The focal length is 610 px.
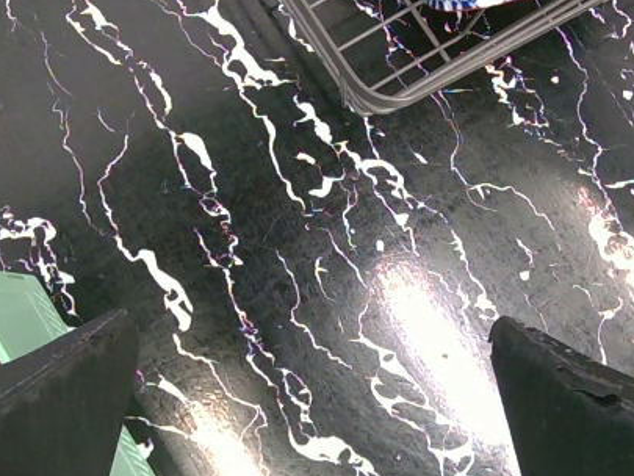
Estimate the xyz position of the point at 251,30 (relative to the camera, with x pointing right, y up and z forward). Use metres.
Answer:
(-0.040, 0.126, 0.374)

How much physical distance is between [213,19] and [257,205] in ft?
0.386

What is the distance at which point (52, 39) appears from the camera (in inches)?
14.35

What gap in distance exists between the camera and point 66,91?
0.361 metres

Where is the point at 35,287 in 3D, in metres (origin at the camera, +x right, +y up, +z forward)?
(-0.155, -0.027, 0.336)

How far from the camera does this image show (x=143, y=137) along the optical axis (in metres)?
0.362

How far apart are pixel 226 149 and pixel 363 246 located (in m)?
0.100

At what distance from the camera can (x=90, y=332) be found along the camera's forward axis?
0.405 feet

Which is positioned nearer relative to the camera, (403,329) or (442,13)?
(403,329)

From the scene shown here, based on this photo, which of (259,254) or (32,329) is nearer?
(32,329)

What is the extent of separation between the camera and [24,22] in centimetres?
36.4

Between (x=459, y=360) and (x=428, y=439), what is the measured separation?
0.049 metres

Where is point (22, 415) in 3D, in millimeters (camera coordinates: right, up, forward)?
(-43, -26, 90)

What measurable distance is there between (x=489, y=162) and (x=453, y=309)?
0.307ft

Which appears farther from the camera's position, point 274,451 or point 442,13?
point 442,13

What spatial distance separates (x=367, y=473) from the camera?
1.142ft

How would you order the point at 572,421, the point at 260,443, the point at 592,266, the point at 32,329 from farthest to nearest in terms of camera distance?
the point at 592,266 > the point at 260,443 > the point at 32,329 > the point at 572,421

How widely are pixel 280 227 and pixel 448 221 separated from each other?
0.101 m

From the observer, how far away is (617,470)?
8.9cm

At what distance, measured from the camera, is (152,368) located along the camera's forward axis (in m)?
0.346

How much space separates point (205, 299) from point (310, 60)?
0.158m

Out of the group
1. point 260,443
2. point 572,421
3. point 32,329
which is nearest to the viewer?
point 572,421

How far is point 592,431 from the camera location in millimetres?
97
